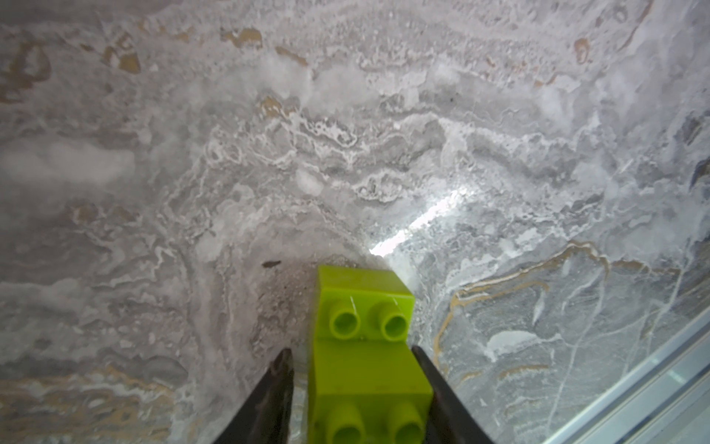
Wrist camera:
Tell me how far into the scene the spot at (295,269) sits, measured from the camera. Measure in cm.
9.4
how far apart the spot at (433,360) and the spot at (178,20)
Measure in cm.
15.1
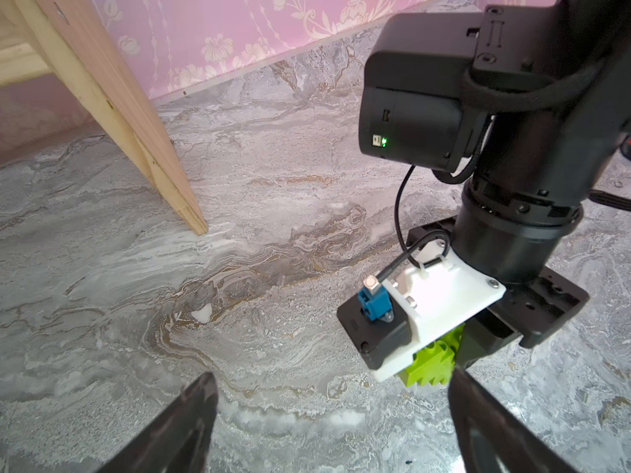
Tell me how far into the scene the spot at (567,327) sits, measured from the camera. Measure in cm.
28.8
how far apart the spot at (223,437) and the spot at (116,292)
Measure in cm.
18.7
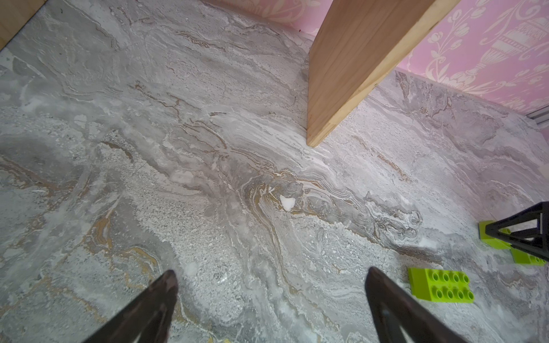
Tell me how far into the scene the spot at (245,234) sits, measured from the camera. Measure in cm.
22.0
how far apart the spot at (111,289) and the spot at (245,234)
Measure in cm.
12.6
